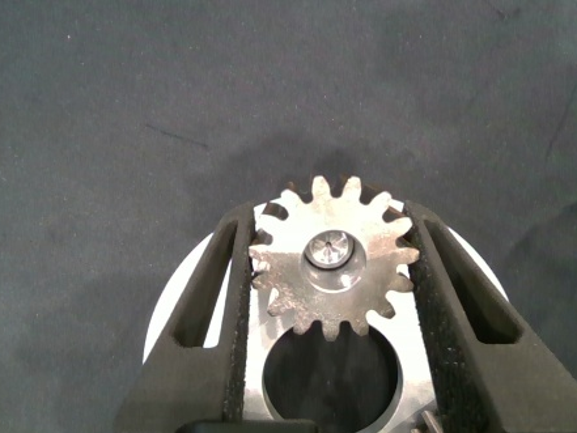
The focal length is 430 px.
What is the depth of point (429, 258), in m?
0.095
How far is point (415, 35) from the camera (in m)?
0.149
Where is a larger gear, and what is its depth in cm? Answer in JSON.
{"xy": [329, 293], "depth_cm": 10.3}
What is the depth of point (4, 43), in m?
0.151
